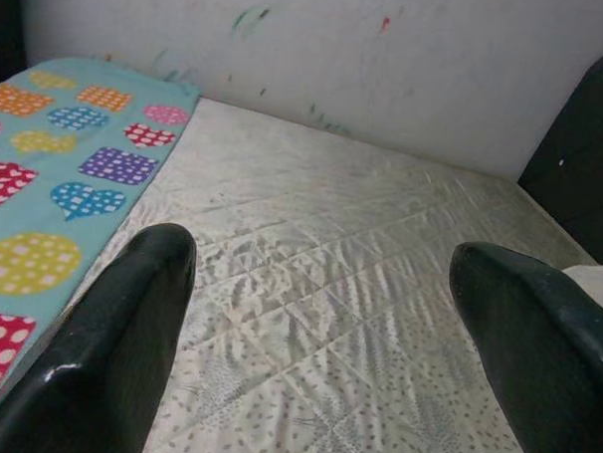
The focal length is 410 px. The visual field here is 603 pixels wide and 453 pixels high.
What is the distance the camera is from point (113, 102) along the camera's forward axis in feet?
3.61

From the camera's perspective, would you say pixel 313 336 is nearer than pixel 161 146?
Yes

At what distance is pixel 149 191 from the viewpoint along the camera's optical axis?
32.44 inches

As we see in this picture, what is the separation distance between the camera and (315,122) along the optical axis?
146.0 centimetres

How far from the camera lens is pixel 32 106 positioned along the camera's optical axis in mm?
956

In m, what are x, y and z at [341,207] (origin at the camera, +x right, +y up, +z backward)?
(0.098, 0.046, -1.001)

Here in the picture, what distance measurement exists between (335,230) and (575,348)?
2.773 feet

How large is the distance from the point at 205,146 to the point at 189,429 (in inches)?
29.77

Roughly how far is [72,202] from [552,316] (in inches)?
31.53

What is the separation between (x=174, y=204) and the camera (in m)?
0.81

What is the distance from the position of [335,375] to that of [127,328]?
0.56 meters

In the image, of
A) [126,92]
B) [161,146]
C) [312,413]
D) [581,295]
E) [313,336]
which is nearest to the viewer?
[581,295]

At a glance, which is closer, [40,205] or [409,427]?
[409,427]

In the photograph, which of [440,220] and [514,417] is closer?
[514,417]

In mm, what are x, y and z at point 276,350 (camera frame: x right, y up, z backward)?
(-37, -180, -585)

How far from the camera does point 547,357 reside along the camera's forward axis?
6.8cm

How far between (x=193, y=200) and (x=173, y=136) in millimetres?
298

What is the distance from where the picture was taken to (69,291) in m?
0.57

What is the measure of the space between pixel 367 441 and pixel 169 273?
1.679 ft

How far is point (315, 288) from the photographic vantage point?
724 millimetres

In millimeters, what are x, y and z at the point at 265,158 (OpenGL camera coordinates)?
(-101, 185, -1110)

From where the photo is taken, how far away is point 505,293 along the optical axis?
0.08 m

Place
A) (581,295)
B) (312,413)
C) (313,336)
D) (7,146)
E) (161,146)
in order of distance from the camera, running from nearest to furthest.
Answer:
(581,295), (312,413), (313,336), (7,146), (161,146)
